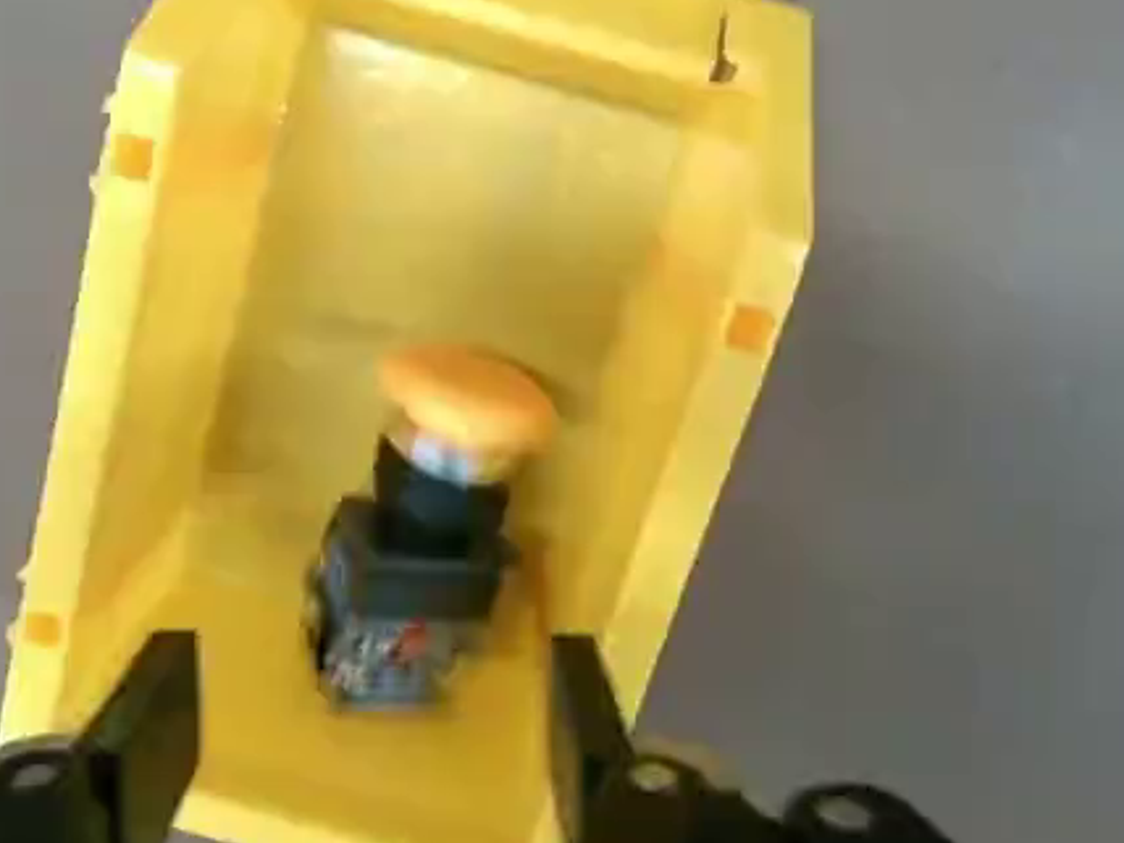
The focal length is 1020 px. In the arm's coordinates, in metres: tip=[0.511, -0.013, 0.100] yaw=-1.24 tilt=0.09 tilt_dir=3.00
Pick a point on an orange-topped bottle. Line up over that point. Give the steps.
Orange-topped bottle: at (432, 505)
Going straight down, the gripper lands at: (410, 513)
Offset right in the image: about 0.005 m
Offset up in the image: about 0.002 m
Image right, in the arm's axes = (cos(yaw), sin(yaw)) = (cos(-1.24), sin(-1.24)) = (0.325, -0.946)
Image up, in the arm's axes = (-sin(yaw), cos(yaw)) = (0.946, 0.325)
Move = offset right * image right + offset up * image up = 0.005 * (0.325, -0.946) + 0.002 * (0.946, 0.325) = (0.004, -0.004) m
New position = tip + move = (0.511, -0.013) + (0.004, -0.004) = (0.515, -0.017) m
Length of the move = sqrt(0.004^2 + (-0.004)^2) = 0.006 m
Already lined up (within 0.02 m)? 0.006 < 0.02, so yes
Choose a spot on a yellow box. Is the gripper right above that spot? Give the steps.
Yellow box: at (206, 177)
Going straight down, the gripper lands at: (410, 513)
Offset right in the image: about -0.036 m
Offset up in the image: about 0.074 m
Image right, in the arm's axes = (cos(yaw), sin(yaw)) = (cos(-1.24), sin(-1.24)) = (0.325, -0.946)
Image up, in the arm's axes = (-sin(yaw), cos(yaw)) = (0.946, 0.325)
Move = offset right * image right + offset up * image up = -0.036 * (0.325, -0.946) + 0.074 * (0.946, 0.325) = (0.058, 0.058) m
New position = tip + move = (0.511, -0.013) + (0.058, 0.058) = (0.569, 0.045) m
Length of the move = sqrt(0.058^2 + 0.058^2) = 0.082 m
Lined up (within 0.02 m)? 0.082 >= 0.02, so no
